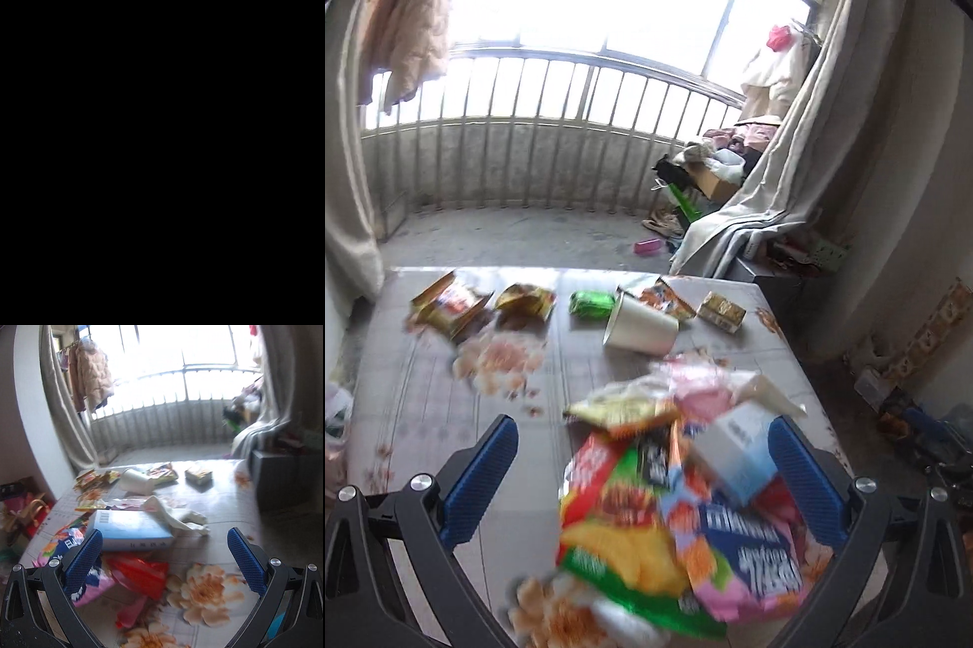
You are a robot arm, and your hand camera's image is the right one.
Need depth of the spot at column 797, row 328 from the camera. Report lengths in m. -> The depth is 1.333 metres.
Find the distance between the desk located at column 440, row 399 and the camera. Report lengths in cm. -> Roughly 27.9 centimetres.
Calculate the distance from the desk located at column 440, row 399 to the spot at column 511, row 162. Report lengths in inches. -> I get 72.7 inches.
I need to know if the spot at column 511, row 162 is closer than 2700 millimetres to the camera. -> Yes.
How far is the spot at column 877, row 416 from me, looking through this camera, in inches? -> Estimated at 46.6 inches.
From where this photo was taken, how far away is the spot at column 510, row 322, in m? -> The camera is 0.397 metres from the spot at column 510, row 322.
